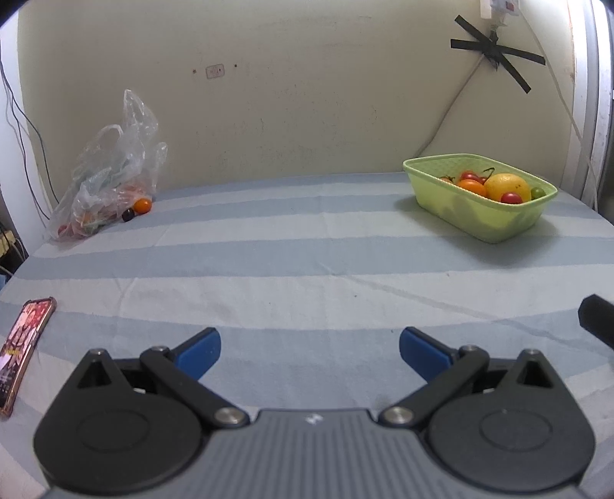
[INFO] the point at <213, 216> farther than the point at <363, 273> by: 12.9cm
